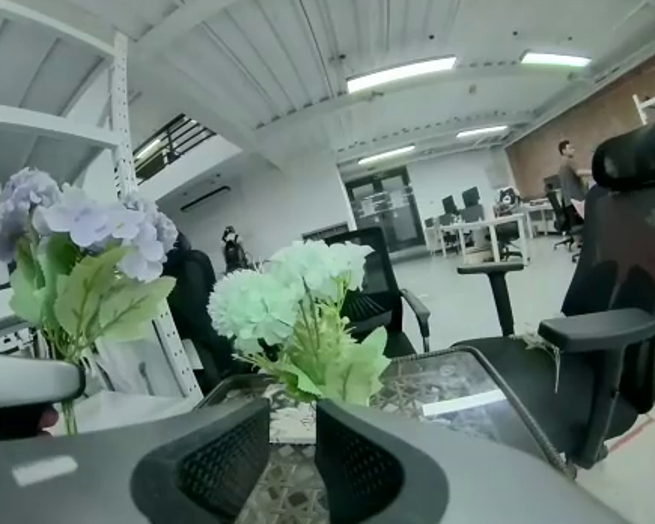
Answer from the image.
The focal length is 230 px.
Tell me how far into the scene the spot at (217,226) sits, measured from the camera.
4.306 metres
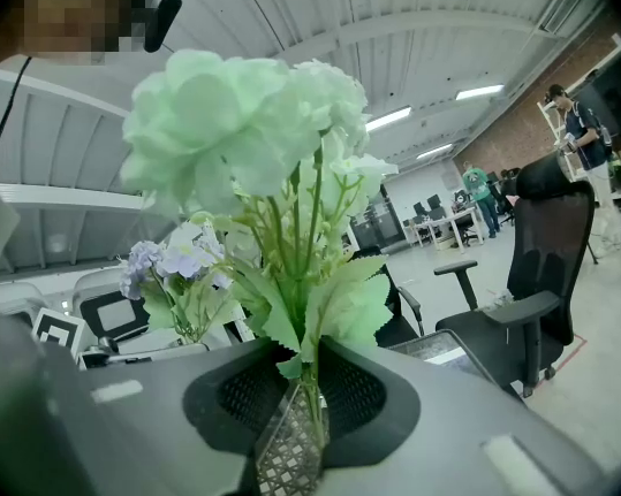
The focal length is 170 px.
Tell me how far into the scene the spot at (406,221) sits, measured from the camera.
4.757 metres
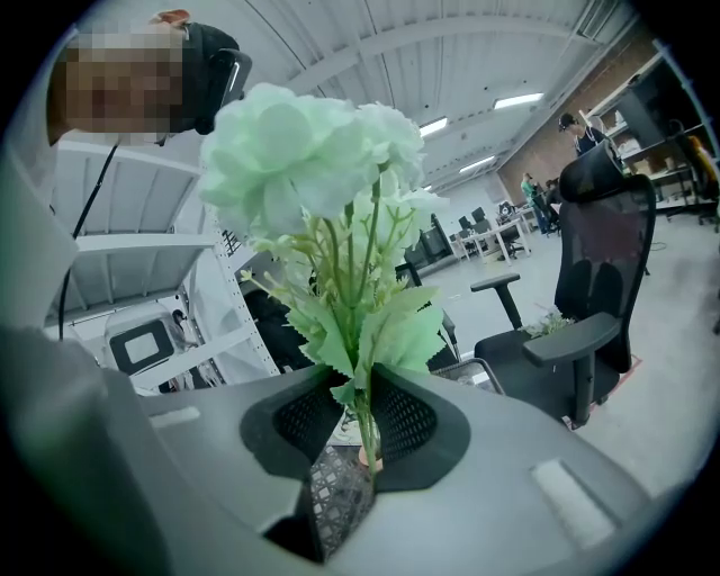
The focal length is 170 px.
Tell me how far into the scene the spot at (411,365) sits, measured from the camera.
0.111 metres
